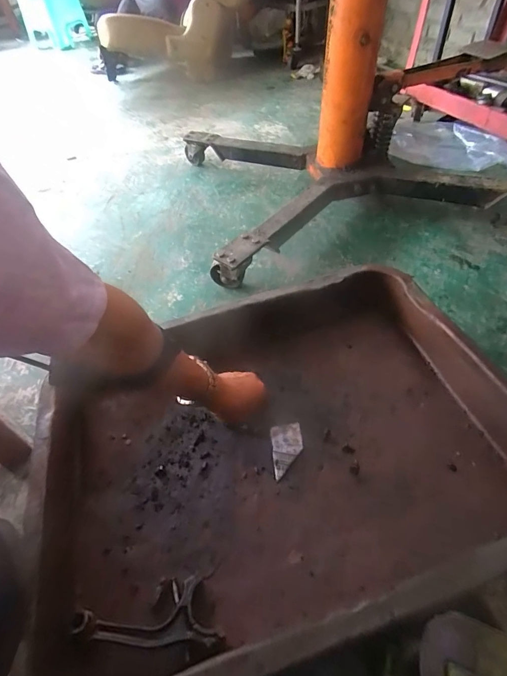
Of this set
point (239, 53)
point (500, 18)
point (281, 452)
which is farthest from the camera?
point (239, 53)

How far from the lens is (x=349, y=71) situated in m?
0.732

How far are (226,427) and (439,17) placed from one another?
167.1cm

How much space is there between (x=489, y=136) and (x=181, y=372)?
1072 mm

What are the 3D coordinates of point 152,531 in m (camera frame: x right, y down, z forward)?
(-0.140, 0.255, 0.550)

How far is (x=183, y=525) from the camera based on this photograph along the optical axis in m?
0.551

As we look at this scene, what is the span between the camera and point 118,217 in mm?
1020

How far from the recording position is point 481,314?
716mm

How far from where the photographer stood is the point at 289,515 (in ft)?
1.774

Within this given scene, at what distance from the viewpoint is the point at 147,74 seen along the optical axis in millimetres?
1688

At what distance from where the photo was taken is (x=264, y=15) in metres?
1.808

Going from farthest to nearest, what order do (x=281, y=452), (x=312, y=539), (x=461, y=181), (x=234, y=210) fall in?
(x=234, y=210), (x=461, y=181), (x=281, y=452), (x=312, y=539)

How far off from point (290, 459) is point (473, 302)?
0.462 m

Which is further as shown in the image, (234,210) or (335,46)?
(234,210)

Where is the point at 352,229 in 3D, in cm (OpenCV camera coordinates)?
(24.3, -27.4, 90.2)

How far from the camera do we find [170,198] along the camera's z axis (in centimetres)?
104.7

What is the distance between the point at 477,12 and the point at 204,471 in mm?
1750

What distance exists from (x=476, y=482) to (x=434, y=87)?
3.505 ft

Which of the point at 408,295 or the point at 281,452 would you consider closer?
the point at 281,452

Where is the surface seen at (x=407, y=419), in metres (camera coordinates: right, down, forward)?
(0.233, 0.118, 0.613)

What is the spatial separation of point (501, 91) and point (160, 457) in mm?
1237

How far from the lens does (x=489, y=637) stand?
0.916 feet

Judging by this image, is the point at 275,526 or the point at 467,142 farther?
the point at 467,142
